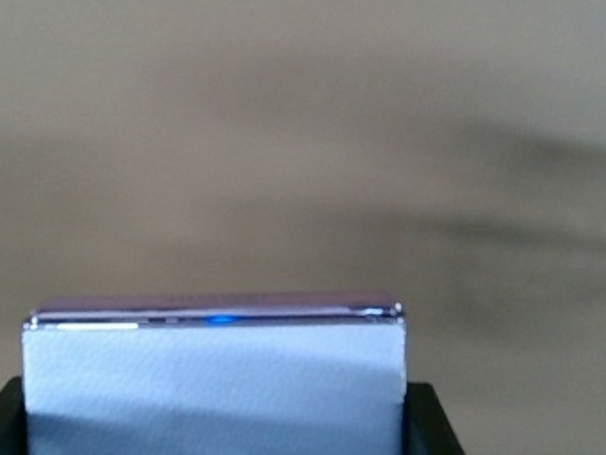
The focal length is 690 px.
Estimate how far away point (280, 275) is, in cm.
31.4
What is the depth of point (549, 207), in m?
0.32
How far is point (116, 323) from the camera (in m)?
0.14
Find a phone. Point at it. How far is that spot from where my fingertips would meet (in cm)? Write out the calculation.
Where the fingertips would meet: at (228, 405), depth ≈ 16.4 cm
Phone: at (216, 436), depth ≈ 13.9 cm
Forward = object depth − fingertip depth = 13.9 − 16.4 = -2.5 cm
Right of the fingertips ≈ -0.1 cm
Down from the fingertips ≈ -0.3 cm
Distance = √(forward² + right² + down²) = √((-2.5)² + (-0.1)² + (-0.3)²) = 2.5 cm
